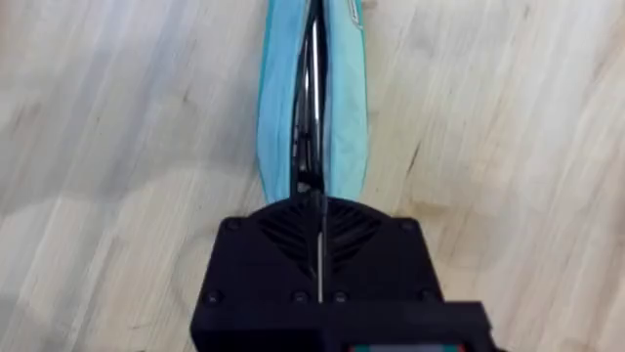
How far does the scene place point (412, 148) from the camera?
326 millimetres

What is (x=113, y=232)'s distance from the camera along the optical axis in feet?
1.01

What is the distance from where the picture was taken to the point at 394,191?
32.4cm

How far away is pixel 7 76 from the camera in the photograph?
0.30m

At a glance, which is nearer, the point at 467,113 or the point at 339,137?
the point at 339,137

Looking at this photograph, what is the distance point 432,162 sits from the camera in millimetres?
327

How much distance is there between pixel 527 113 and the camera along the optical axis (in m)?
0.33

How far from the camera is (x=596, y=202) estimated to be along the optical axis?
33.8cm

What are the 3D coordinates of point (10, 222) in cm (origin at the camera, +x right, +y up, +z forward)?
(-26.0, -4.4, 30.2)

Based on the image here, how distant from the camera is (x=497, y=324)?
32.9cm

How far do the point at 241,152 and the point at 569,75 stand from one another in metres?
0.32

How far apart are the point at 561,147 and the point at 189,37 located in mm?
355

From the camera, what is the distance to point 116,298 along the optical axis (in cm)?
30.7

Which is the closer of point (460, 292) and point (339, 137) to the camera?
point (339, 137)

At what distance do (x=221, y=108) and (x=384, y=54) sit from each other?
15.4 cm

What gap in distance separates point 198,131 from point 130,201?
0.08 metres

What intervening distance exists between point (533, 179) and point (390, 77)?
16.5 centimetres

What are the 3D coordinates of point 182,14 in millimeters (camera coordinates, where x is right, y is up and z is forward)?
(-118, 138, 314)

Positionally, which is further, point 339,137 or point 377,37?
point 377,37

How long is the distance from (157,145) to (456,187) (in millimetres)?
270

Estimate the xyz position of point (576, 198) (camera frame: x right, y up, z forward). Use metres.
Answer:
(0.245, -0.026, 0.336)
